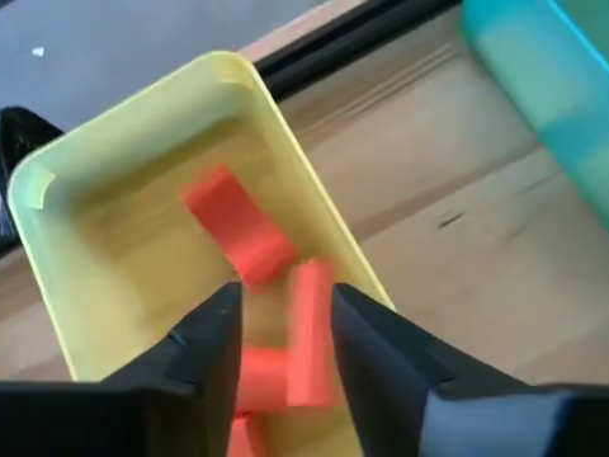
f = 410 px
Input: Side offset from my fingertips to the orange bar near (310,312), in metres? Format: JSON Positive means left.
Output: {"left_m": -0.015}
Input: Side offset from my fingertips to the yellow bin near (130,264), in metres? Format: JSON Positive means left.
Output: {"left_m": 0.084}
Input: Side offset from my fingertips to the teal bin near (566,55), in metres? Format: JSON Count left as positive.
Output: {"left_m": -0.118}
Input: how far ahead of the gripper tips is the yellow bin near (130,264) along its axis
Measure in metres. Format: JSON
Output: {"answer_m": 0.124}
Input: What advance is still needed to bring the fingertips level with the teal bin near (566,55), in metres? Format: JSON
Output: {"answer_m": 0.087}
